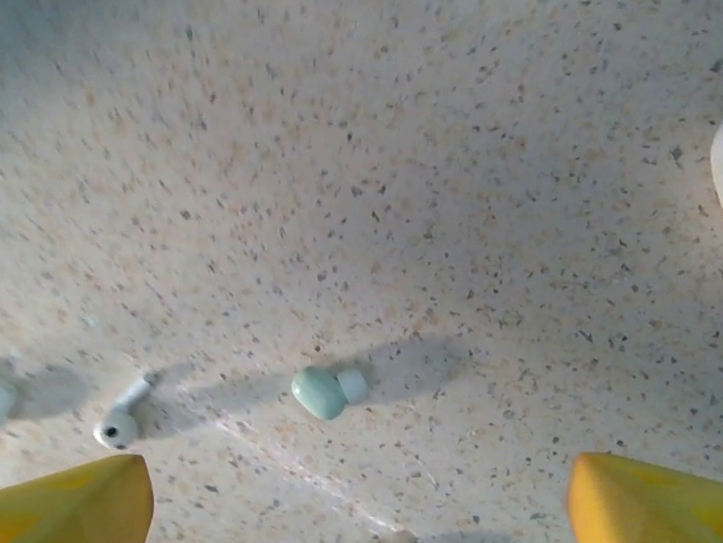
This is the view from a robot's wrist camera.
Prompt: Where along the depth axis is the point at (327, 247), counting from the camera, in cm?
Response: 19.7 cm.

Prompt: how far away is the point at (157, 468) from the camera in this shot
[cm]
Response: 20.6 cm.

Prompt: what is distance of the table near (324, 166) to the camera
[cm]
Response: 19.9 cm.

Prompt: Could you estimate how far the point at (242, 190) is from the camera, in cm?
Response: 20.5 cm.

